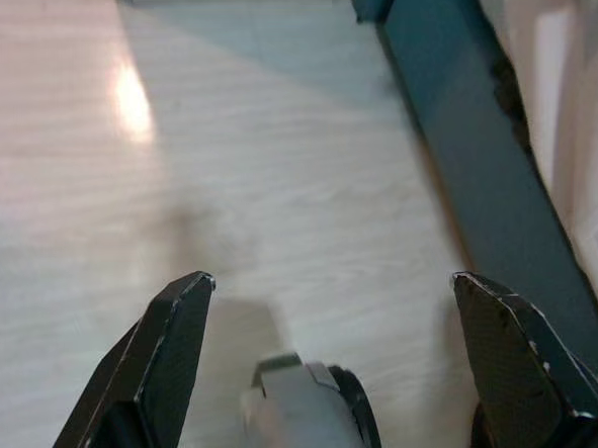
What's the as-the-crow-flies distance from the surface at column 352, row 380 to the surface at column 515, row 315? Tell me briefly. ~22.4 centimetres
Which would the camera see as farther away: the surface at column 71, row 433 or the surface at column 237, row 85? Answer in a sentence. The surface at column 237, row 85 is the farther one.
In terms of distance to the camera, which is greater: the surface at column 352, row 380 or the surface at column 515, row 315? Answer in a sentence. The surface at column 352, row 380 is farther.
How far back from the lens is the surface at column 553, row 215? Tell me briefly. 43.4 centimetres or so.
Can you tell me whether the surface at column 178, row 110 or the surface at column 487, row 307 is closer to the camera? Answer in a sentence. That would be the surface at column 487, row 307.
What's the distance between the surface at column 553, row 215 and the surface at column 71, row 433? Tell me briefly. Somewhere around 48.2 centimetres.
Now find how far the surface at column 178, row 110 is from the surface at column 237, row 85. Tell me briefly. Estimated: 12.4 centimetres.
